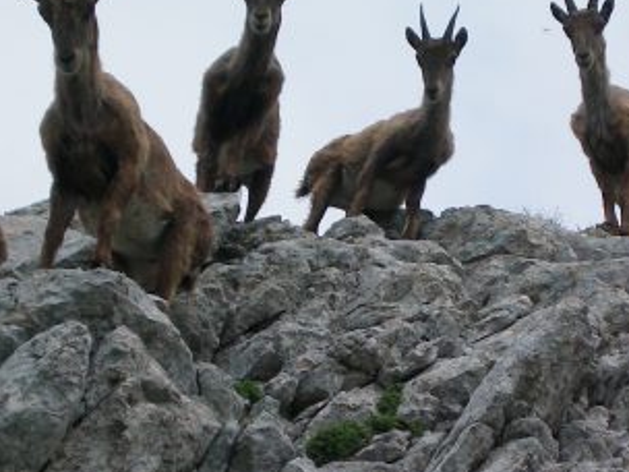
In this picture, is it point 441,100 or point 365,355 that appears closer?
point 365,355

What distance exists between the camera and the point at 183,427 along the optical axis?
10180 millimetres

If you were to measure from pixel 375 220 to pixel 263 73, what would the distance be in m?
2.42

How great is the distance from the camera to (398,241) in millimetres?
15960

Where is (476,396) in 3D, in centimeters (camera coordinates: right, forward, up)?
(113, 1045, -111)

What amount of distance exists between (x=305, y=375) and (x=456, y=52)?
744cm

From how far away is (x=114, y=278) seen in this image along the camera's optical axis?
37.8 feet

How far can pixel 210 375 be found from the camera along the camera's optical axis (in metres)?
11.5

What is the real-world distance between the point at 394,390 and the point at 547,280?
10.7 ft

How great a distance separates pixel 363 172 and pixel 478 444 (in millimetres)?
9105

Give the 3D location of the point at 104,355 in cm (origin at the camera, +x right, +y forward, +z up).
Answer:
(-144, 1045, -82)

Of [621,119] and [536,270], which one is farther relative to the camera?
[621,119]

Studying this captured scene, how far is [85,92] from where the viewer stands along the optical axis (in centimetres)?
1342

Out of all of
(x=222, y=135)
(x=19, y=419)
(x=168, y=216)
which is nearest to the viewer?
(x=19, y=419)

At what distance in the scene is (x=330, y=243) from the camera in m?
15.0

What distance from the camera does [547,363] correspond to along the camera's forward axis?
10520 mm

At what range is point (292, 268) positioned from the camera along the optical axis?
1434 centimetres

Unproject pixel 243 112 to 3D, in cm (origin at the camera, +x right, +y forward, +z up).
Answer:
(-84, 1810, 146)

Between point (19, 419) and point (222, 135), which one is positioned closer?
point (19, 419)

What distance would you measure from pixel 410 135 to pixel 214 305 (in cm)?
545

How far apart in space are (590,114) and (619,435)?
8.99m

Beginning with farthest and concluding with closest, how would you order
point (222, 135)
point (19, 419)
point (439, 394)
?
point (222, 135)
point (439, 394)
point (19, 419)

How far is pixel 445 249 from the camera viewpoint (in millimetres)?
16825
